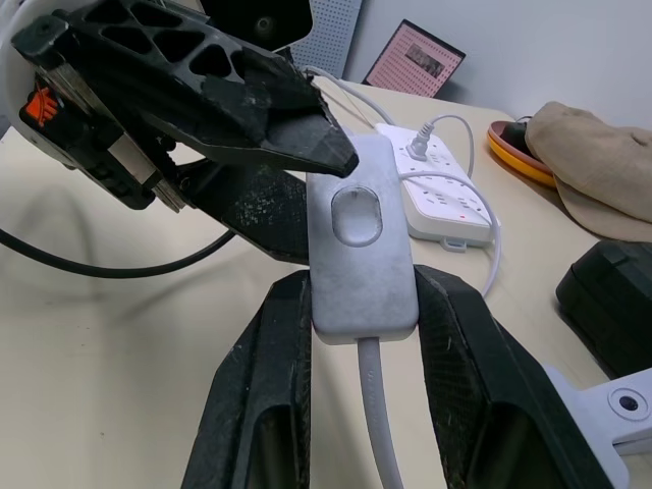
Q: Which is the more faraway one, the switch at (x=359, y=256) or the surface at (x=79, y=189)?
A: The surface at (x=79, y=189)
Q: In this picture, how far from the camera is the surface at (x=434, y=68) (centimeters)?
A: 109 centimeters
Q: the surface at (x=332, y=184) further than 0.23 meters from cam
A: Nope
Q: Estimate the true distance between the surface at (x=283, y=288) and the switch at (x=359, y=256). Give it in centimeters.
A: 2 centimeters
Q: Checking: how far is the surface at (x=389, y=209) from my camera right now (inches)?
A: 4 inches
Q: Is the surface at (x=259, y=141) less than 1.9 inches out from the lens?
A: Nope
